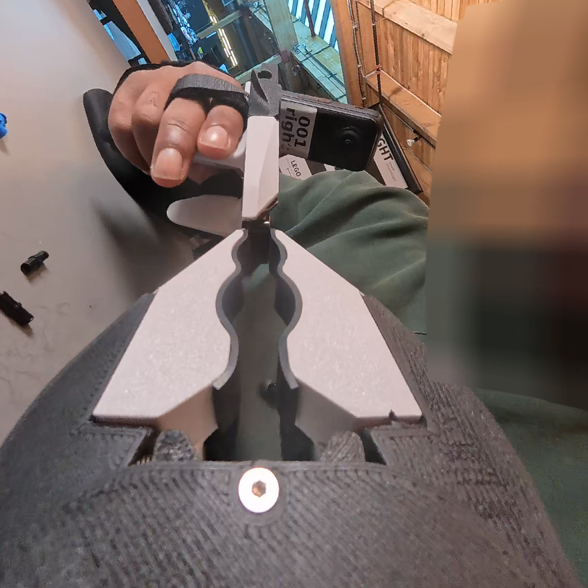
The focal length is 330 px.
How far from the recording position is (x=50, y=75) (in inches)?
9.33

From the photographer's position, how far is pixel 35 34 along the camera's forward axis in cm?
23.9

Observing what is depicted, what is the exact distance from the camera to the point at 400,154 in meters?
0.80

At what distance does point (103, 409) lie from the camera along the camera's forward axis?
0.06 metres

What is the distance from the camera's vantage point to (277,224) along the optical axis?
0.42m

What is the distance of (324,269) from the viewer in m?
0.11

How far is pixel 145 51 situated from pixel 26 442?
0.65 m

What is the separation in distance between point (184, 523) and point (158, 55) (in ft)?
2.20

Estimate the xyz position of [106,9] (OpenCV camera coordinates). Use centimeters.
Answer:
(-29.3, -44.7, 45.3)

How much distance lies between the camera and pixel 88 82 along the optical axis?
306 millimetres

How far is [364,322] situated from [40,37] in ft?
1.19

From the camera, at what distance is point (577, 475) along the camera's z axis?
255 mm

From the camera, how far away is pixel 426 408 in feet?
0.23

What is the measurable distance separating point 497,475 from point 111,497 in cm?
6.2

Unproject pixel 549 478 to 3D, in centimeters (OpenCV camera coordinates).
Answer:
(17.0, 12.1, 25.7)

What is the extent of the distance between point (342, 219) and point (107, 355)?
1.138 ft

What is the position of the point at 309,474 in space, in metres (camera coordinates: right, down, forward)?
(0.002, 0.028, 0.056)

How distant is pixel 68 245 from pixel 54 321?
0.05 meters
